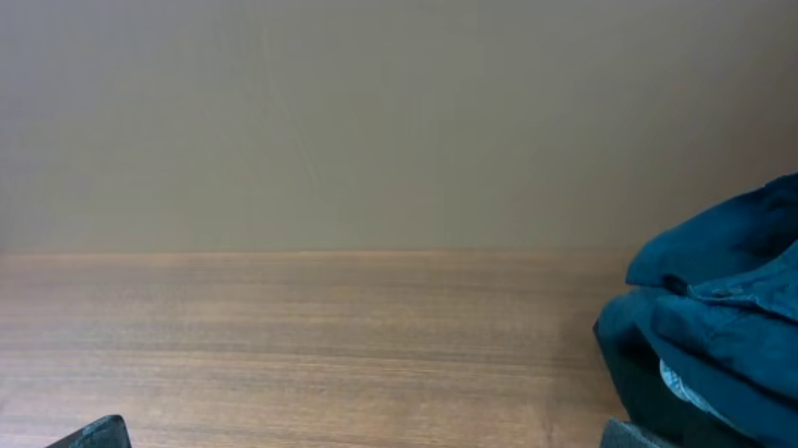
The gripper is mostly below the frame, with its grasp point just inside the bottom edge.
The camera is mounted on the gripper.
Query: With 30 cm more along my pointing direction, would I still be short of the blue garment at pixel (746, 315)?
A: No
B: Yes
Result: A: No
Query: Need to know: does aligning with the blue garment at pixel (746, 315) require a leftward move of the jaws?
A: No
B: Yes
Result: A: No
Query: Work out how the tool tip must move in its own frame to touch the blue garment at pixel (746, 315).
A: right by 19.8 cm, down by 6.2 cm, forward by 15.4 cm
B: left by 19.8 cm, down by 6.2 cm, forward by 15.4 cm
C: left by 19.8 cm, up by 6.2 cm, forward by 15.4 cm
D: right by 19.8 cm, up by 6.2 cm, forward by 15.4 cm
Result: A: right by 19.8 cm, down by 6.2 cm, forward by 15.4 cm
